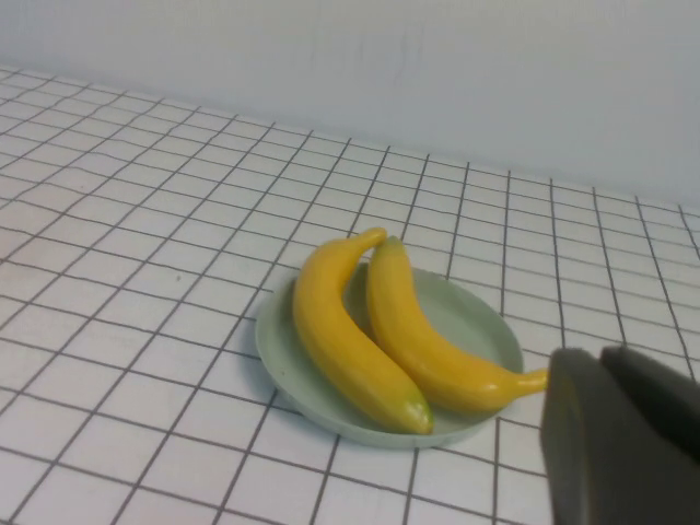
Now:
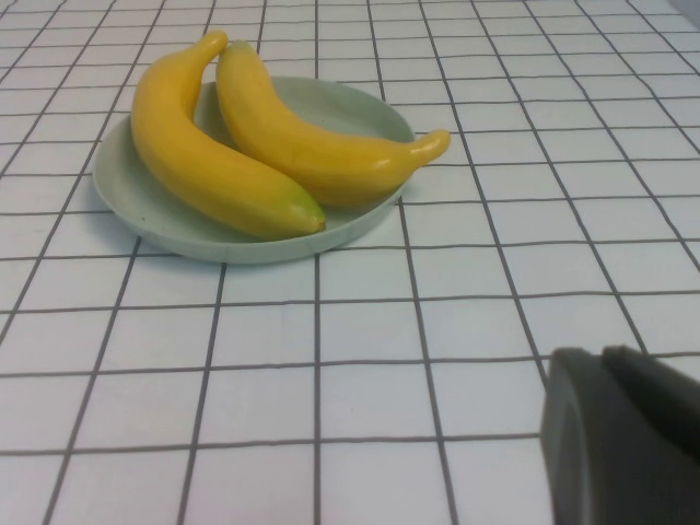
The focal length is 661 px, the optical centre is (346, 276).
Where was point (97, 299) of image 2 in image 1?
[234, 439]
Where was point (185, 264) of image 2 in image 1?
[308, 425]
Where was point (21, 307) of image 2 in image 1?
[175, 430]
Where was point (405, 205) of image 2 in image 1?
[501, 420]
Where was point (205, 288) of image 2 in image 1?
[319, 453]
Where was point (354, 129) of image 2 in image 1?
[471, 334]
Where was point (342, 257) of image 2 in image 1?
[438, 457]
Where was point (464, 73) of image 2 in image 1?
[578, 300]
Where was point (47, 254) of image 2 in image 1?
[203, 385]
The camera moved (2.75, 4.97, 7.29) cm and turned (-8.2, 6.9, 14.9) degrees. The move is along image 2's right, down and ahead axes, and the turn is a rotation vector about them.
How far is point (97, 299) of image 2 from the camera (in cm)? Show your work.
Same point in image 1: (234, 439)
Lens distortion: small
With the camera's turn undone = (234, 439) rotated by (8.2, -6.9, -14.9) degrees = (189, 378)
Disparity in x = 189 - 97 = 92 px
Pixels from centre = 189 - 346 = -157 px
Depth = (focal length * move right - pixels from centre * move ahead) / disparity = (661 * 2.75 - (-157) * 7.29) / 92 = (1817.75 - (-1144.53)) / 92 = 2962.28 / 92 = 32.2 cm
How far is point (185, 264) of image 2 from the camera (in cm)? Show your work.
Same point in image 1: (308, 425)
Lens distortion: small
With the camera's turn undone = (308, 425) rotated by (8.2, -6.9, -14.9) degrees = (257, 345)
Disparity in y = 345 - 264 = 81 px
Pixels from centre = 345 - 276 = 69 px
Depth = (focal length * move down - pixels from centre * move ahead) / disparity = (661 * 4.97 - 69 * 7.29) / 81 = (3285.17 - 503.01) / 81 = 2782.16 / 81 = 34.3 cm
